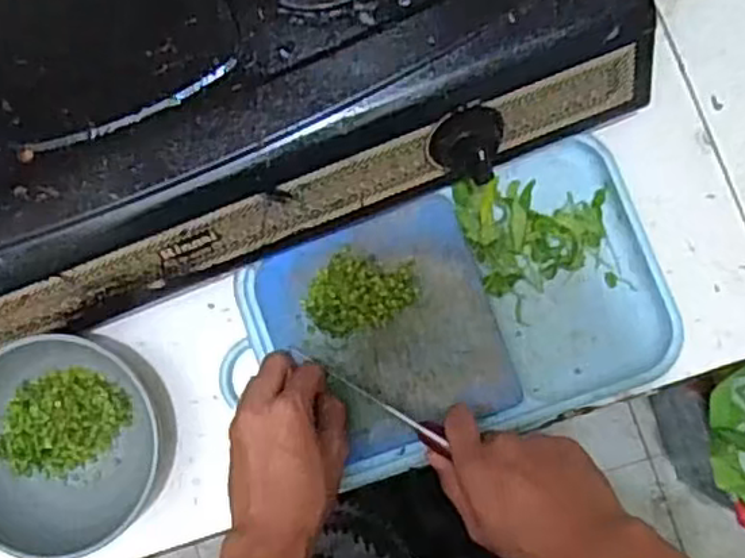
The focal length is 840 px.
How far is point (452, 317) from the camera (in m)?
0.613
